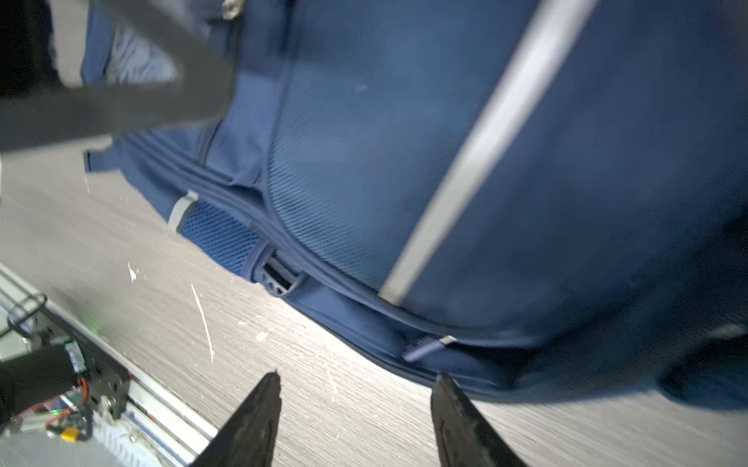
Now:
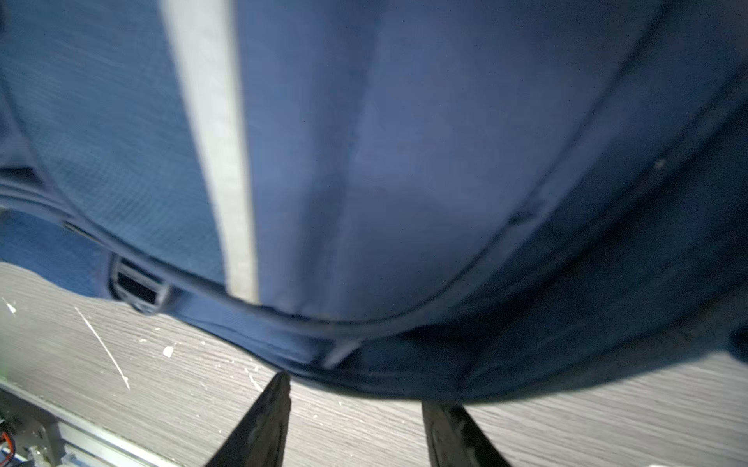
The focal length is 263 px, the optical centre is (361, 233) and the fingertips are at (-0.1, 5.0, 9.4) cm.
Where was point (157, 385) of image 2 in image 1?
[240, 363]
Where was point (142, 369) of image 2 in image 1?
[231, 347]
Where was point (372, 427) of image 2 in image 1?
[424, 434]
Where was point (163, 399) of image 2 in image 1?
[241, 377]
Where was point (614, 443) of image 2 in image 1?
out of view
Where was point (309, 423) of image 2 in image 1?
[368, 421]
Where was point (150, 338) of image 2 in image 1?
[249, 322]
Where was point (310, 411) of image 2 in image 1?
[372, 410]
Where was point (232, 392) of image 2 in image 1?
[307, 381]
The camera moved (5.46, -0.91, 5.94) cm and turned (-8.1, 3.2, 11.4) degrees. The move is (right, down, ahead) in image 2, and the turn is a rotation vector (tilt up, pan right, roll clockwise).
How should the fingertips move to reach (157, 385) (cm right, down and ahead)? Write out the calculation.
In image 1: (240, 363)
Lens distortion: small
Without the rotation = (240, 363) rotated by (8.1, -3.2, -11.4) degrees = (254, 344)
Parallax in x = 254 - 157 = 97 px
Pixels from centre = 254 - 361 = -107 px
Depth = (focal length * move right - pixels from centre * move ahead) / parallax = (263 * 5.46 - (-107) * 5.94) / 97 = (1435.98 - (-635.58)) / 97 = 2071.56 / 97 = 21.4 cm
Right of the camera ≈ -16.7 cm
Down from the camera ≈ 11.6 cm
From the fingertips = (right, down, depth) - fingertips = (-16.7, 11.6, 21.4) - (-0.1, 5.0, 9.4) = (-16.6, 6.6, 12.0) cm
Would closing now pinch that exact spot? no
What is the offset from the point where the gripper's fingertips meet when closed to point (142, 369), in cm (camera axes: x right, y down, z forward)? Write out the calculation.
In image 1: (231, 347)
Lens distortion: small
Without the rotation = (231, 347) rotated by (8.1, -3.2, -11.4) degrees = (241, 331)
Parallax in x = 241 - 142 = 99 px
Pixels from centre = 241 - 361 = -120 px
Depth = (focal length * move right - pixels from centre * move ahead) / parallax = (263 * 5.46 - (-120) * 5.94) / 99 = (1435.98 - (-712.8)) / 99 = 2148.78 / 99 = 21.7 cm
Right of the camera ≈ -18.2 cm
Down from the camera ≈ 10.5 cm
From the fingertips = (right, down, depth) - fingertips = (-18.2, 10.5, 21.7) - (-0.1, 5.0, 9.4) = (-18.1, 5.5, 12.3) cm
Would closing now pinch that exact spot? no
